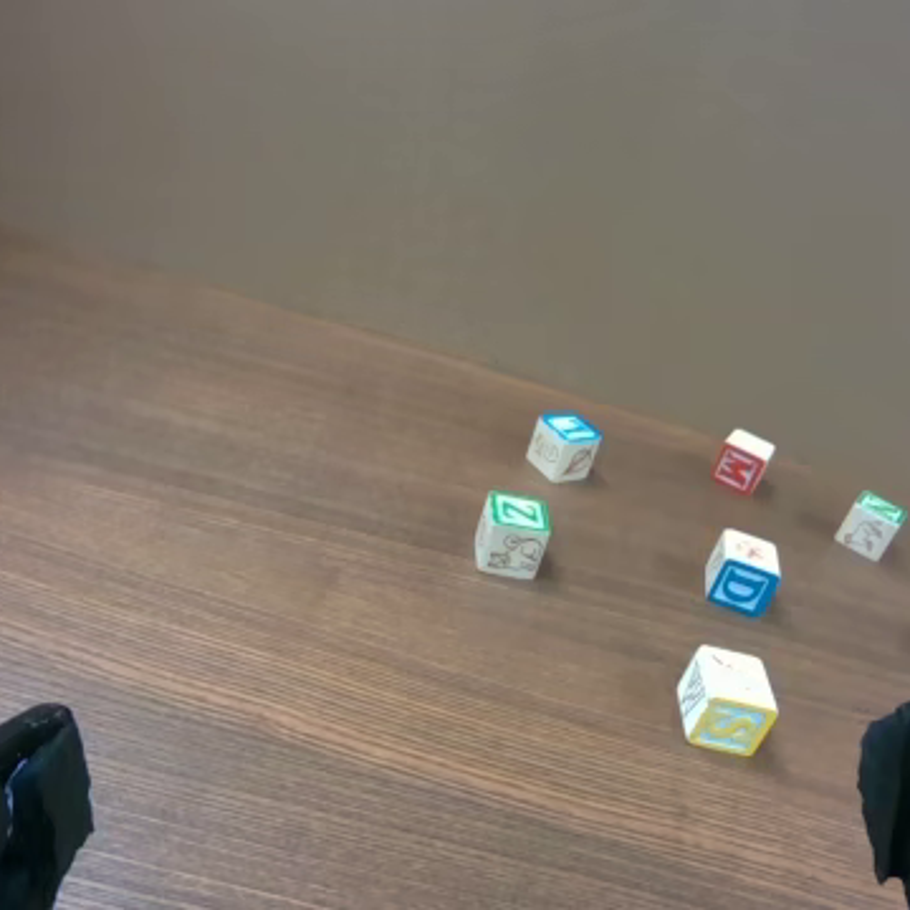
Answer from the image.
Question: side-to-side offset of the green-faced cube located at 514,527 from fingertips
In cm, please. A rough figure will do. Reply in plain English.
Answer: 1 cm to the right to line up with the green-faced cube located at 514,527.

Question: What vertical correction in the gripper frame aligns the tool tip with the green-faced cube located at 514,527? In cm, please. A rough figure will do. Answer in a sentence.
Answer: For the arm to point straight at the green-faced cube located at 514,527, its up/down shift in the gripper frame is 13 cm down.

